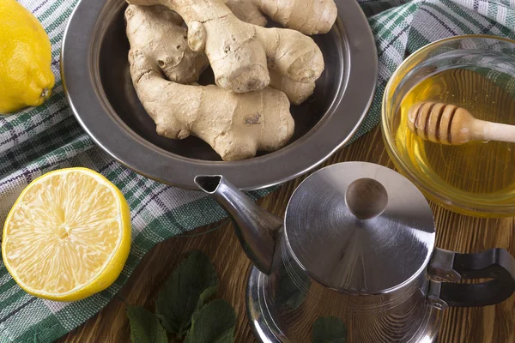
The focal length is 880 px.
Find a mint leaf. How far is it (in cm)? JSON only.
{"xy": [185, 292], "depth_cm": 49.5}
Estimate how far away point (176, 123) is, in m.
0.525
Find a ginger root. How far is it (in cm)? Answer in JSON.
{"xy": [201, 102], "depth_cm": 52.1}
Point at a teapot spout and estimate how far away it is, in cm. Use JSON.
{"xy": [245, 219], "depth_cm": 44.0}
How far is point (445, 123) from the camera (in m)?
0.516
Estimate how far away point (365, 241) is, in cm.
40.9
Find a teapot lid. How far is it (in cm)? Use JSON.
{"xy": [360, 227], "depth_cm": 41.0}
